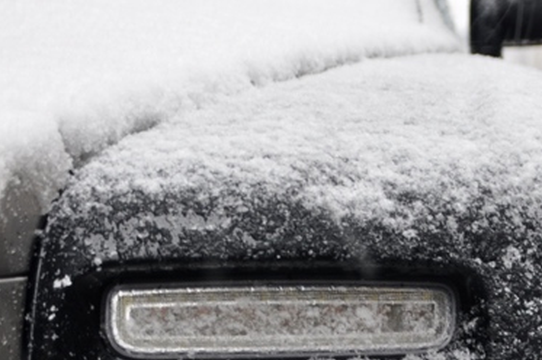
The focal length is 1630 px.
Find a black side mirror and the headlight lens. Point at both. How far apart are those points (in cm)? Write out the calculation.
Black side mirror: pixel (518, 10), depth ≈ 307.6 cm
Headlight lens: pixel (276, 320), depth ≈ 187.2 cm
Gap across the image ≈ 68.4 cm
Depth gap = 307.6 - 187.2 = 120.4 cm
Total distance = sqrt(gap across the image^2 + depth gap^2) = sqrt(68.4^2 + 120.4^2) = 138.5 cm
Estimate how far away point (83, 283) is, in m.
1.833
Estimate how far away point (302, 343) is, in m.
1.872
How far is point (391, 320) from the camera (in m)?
1.880
